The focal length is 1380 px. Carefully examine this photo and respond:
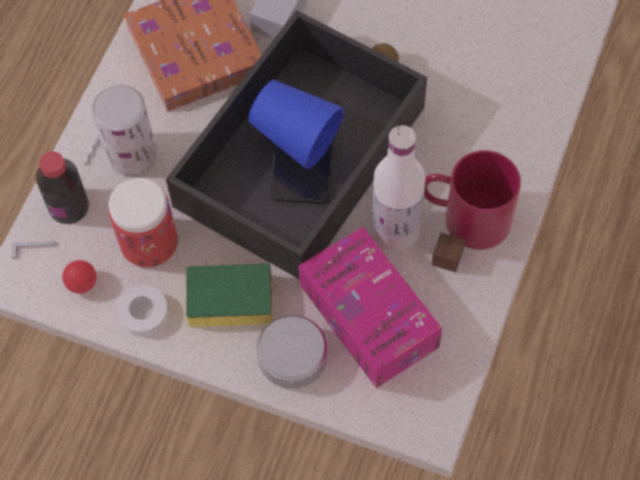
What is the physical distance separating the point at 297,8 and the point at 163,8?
0.598ft

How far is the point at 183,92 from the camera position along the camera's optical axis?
5.945 ft

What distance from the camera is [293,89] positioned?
5.724 feet

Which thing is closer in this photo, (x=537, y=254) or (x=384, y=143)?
(x=384, y=143)

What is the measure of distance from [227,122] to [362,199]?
0.200 meters

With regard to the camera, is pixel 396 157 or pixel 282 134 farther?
pixel 282 134

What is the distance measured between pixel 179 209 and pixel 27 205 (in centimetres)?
19.8

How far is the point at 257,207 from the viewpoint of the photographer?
176.6 cm

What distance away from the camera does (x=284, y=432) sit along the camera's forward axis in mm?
2621

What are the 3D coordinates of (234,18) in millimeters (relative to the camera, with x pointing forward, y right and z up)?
(1862, -116, 300)

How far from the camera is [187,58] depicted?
183.5cm

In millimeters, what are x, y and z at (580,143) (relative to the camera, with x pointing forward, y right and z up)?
(2891, 547, 203)

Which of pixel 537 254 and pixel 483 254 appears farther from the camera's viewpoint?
pixel 537 254

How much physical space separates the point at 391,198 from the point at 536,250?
1221 mm

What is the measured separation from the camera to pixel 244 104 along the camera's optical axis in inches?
70.69

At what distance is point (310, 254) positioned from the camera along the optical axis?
1.688 m

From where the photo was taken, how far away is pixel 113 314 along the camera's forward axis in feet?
5.598
